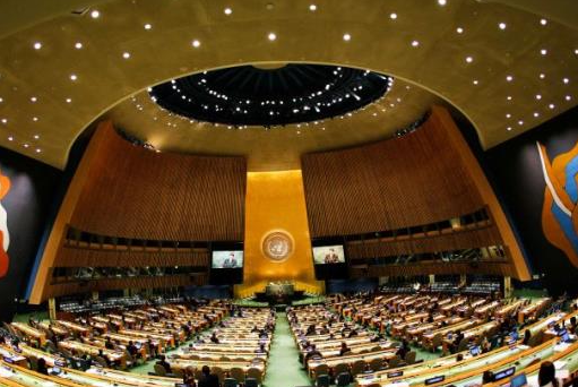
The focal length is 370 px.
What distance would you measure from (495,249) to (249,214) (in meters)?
20.7

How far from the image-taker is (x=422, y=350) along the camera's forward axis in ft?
40.8

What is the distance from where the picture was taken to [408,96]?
2129cm

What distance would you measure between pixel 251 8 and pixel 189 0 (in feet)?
6.12

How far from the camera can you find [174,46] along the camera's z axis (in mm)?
13017

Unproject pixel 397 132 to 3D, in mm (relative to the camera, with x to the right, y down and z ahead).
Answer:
(7725, -4288, 26269)

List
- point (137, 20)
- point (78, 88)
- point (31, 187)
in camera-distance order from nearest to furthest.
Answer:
1. point (137, 20)
2. point (78, 88)
3. point (31, 187)

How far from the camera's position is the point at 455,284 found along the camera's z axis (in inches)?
968

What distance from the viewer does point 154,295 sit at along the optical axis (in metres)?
27.5

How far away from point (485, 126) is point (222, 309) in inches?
712

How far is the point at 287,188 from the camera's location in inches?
1377

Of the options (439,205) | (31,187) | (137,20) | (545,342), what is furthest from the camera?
(439,205)

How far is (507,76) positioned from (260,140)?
17.0 m

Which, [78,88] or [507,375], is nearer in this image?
[507,375]

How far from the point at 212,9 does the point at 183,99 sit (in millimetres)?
12009

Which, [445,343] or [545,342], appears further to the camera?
[445,343]

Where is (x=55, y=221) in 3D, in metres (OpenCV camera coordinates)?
(-12.34, 1.48, 19.42)

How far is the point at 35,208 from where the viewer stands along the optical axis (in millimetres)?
18842

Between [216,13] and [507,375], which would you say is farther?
[216,13]

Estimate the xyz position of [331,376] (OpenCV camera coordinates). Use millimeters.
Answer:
(1052, 4476, 8905)

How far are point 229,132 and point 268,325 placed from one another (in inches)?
578

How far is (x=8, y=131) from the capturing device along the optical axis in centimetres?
1606

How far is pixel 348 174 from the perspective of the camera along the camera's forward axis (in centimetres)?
2823
